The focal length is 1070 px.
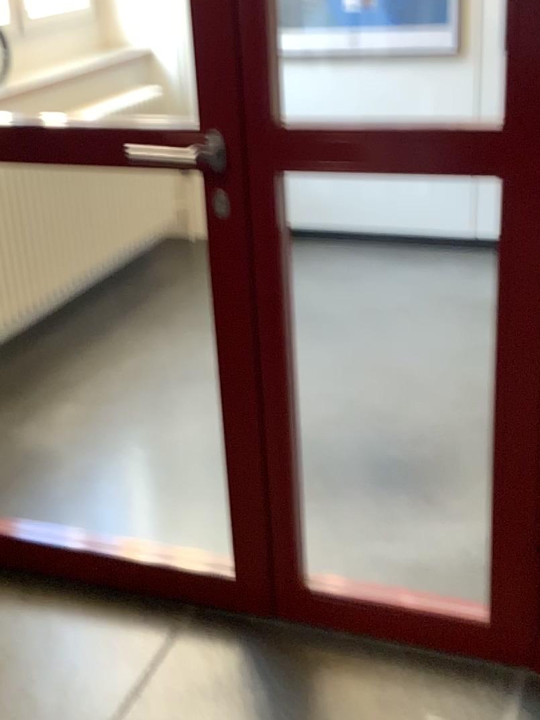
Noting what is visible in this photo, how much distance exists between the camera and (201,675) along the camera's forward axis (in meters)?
2.23

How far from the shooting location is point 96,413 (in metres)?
3.37

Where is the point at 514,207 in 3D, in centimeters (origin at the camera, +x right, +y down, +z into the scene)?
(41, -26, 183)

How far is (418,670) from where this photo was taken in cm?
221

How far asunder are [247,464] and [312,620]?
38 cm

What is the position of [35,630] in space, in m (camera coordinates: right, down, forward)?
(-0.52, 0.60, 2.39)

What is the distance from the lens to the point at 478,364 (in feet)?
11.9

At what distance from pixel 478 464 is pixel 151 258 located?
222 cm

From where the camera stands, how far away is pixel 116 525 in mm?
2755

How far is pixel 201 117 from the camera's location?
1.98 m

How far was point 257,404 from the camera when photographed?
2.18 m

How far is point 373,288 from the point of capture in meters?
4.30

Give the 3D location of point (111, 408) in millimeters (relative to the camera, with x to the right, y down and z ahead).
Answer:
(-504, 156, 3402)

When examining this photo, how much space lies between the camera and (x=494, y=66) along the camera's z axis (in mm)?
1761
